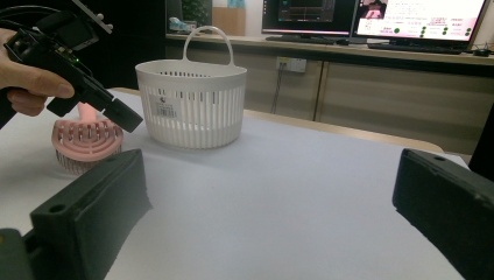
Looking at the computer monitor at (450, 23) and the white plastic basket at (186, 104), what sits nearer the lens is the white plastic basket.
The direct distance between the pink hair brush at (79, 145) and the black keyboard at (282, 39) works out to 158 cm.
